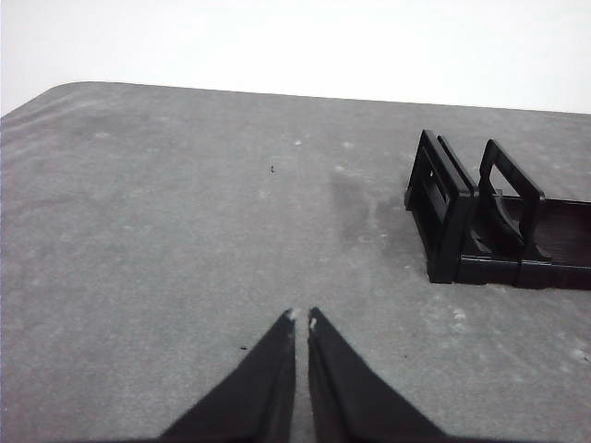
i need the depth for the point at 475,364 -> 26.0 cm
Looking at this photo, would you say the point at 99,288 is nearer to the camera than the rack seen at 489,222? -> yes
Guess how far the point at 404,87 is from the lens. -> 70.7 cm
